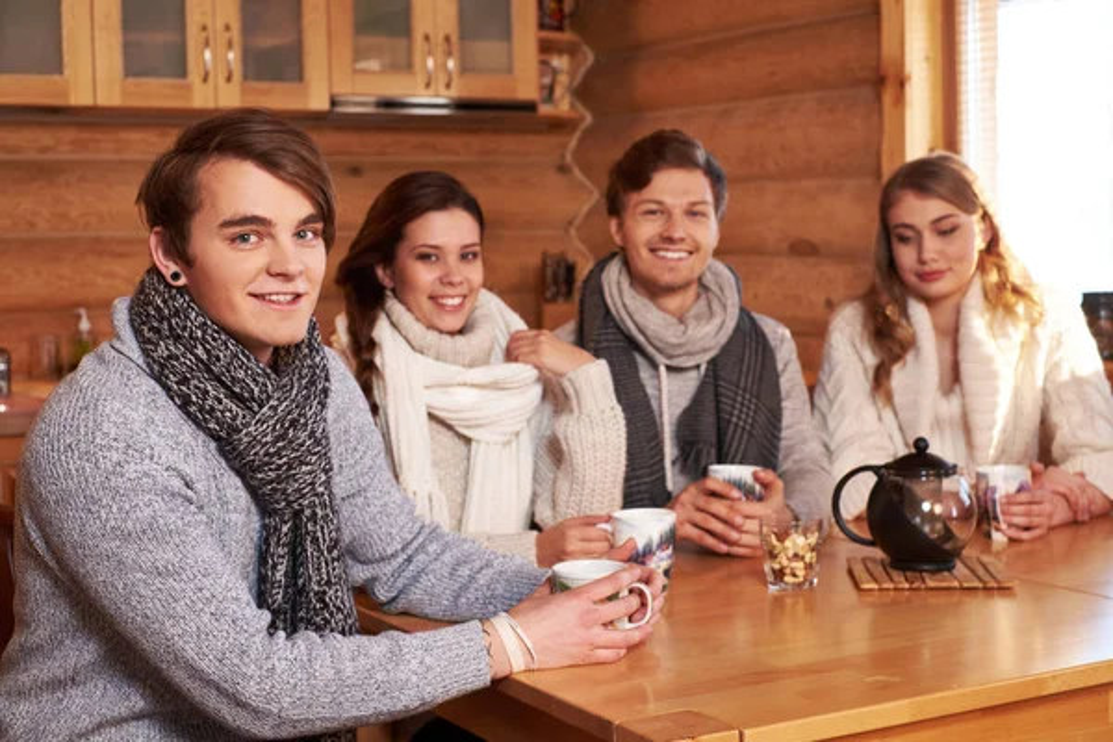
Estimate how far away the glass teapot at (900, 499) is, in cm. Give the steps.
Endpoints: (831, 503), (976, 503)
Physical size ≈ 19.9 cm
Size in pixels = 976 - 831 = 145 px
Focal length ≈ 1550 px
Depth = focal length * physical size / size in pixels = 1550 * 19.9 / 145 = 212.7 cm
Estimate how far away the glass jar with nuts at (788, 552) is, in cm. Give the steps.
Endpoints: (792, 521), (792, 590)
Physical size ≈ 9.2 cm
Size in pixels = 590 - 521 = 69 px
Depth = focal length * physical size / size in pixels = 1550 * 9.2 / 69 = 206.7 cm
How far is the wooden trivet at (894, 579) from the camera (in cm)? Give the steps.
Endpoints: (847, 573), (1002, 573)
Physical size ≈ 20.9 cm
Size in pixels = 1002 - 847 = 155 px
Depth = focal length * physical size / size in pixels = 1550 * 20.9 / 155 = 209.0 cm
